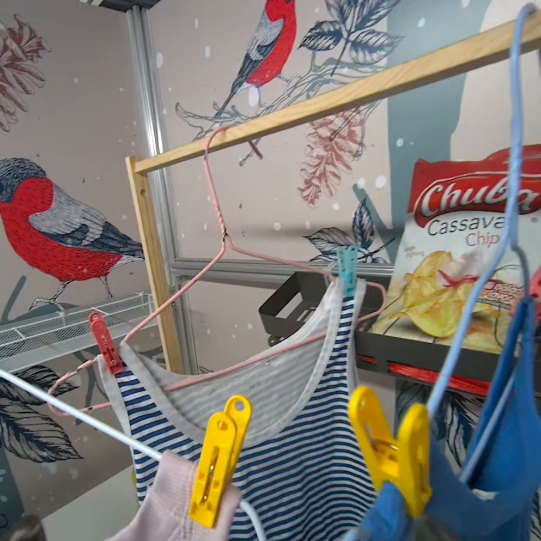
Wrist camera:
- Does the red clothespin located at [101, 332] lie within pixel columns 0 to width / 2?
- Yes
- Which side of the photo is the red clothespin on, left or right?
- Left
